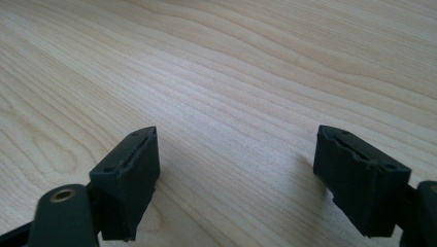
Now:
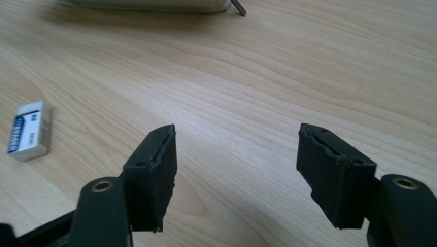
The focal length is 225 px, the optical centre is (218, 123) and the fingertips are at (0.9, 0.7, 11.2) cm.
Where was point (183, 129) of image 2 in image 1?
[142, 110]
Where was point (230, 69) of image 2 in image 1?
[210, 34]
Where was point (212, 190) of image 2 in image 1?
[174, 195]
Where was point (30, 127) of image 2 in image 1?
out of view
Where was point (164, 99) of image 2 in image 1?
[120, 70]
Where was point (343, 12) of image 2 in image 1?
out of view
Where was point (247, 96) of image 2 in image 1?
[230, 68]
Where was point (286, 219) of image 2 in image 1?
[272, 238]
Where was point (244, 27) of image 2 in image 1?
out of view
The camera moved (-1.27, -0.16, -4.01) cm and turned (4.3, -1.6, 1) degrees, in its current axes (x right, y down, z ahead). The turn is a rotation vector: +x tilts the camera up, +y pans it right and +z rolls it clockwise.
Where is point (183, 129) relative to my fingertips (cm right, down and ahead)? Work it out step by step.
Same point in image 1: (142, 110)
Lens distortion: small
With the camera's turn undone = (142, 110) rotated by (-4.3, 1.6, -1) degrees = (149, 128)
Shift in x = 149 − 183 = -34 px
Pixels from centre = 149 − 218 = -69 px
Depth = (focal length × move right − pixels from centre × move ahead) ÷ shift = (225 × (-1.27) − (-69) × (-4.01)) ÷ (-34) = (-285.75 − 276.69) ÷ (-34) = -562.44 ÷ (-34) = 16.5 cm
Right of the camera = (x − centre x) × depth ÷ focal length = (183 − 218) × 16.5 ÷ 225 = -2.6 cm
Down from the camera = (y − centre y) × depth ÷ focal length = (129 − 123) × 16.5 ÷ 225 = 0.4 cm
Offset = (right, down, depth) − fingertips = (-2.6, 0.4, 16.5) − (0.9, 0.7, 11.2) = (-3.5, -0.3, 5.3) cm
Between the fingers? no
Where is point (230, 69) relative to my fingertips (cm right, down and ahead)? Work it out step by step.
Same point in image 1: (210, 34)
Lens distortion: small
With the camera's turn undone = (210, 34) rotated by (-4.3, 1.6, -1) degrees = (215, 53)
Shift in y = 53 − 69 = -16 px
Pixels from centre = 53 − 123 = -70 px
Depth = (focal length × move down − pixels from centre × move ahead) ÷ shift = (225 × (-0.16) − (-70) × (-4.01)) ÷ (-16) = (-36 − 280.7) ÷ (-16) = -316.7 ÷ (-16) = 19.8 cm
Right of the camera = (x − centre x) × depth ÷ focal length = (230 − 218) × 19.8 ÷ 225 = 1.1 cm
Down from the camera = (y − centre y) × depth ÷ focal length = (69 − 123) × 19.8 ÷ 225 = -4.8 cm
Offset = (right, down, depth) − fingertips = (1.1, -4.8, 19.8) − (0.9, 0.7, 11.2) = (0.2, -5.5, 8.6) cm
Between the fingers? no
